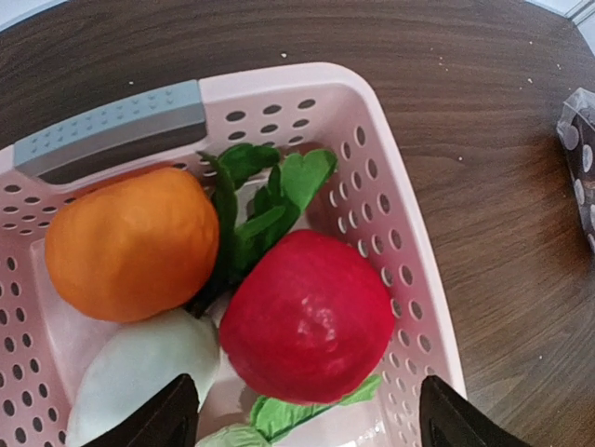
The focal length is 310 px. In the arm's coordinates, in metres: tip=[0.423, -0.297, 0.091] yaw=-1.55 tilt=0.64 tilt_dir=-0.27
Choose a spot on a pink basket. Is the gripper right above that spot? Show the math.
Pink basket: pixel (284, 106)
Spot straight below the gripper: (300, 383)
Gap right in the image ~ -0.009 m
Gap up in the image ~ 0.107 m
Image right, in the arm's axes = (cos(yaw), sin(yaw)) = (cos(-1.55), sin(-1.55)) = (0.021, -1.000)
Image up, in the arm's axes = (-sin(yaw), cos(yaw)) = (1.000, 0.021)
Move = gap right * image right + gap up * image up = -0.009 * (0.021, -1.000) + 0.107 * (1.000, 0.021) = (0.107, 0.011) m
Goal = tip + move = (0.423, -0.297) + (0.107, 0.011) = (0.530, -0.286) m
Length of the move = sqrt(0.107**2 + 0.011**2) = 0.108 m
Lined up (within 0.02 m)? 0.108 >= 0.02, so no
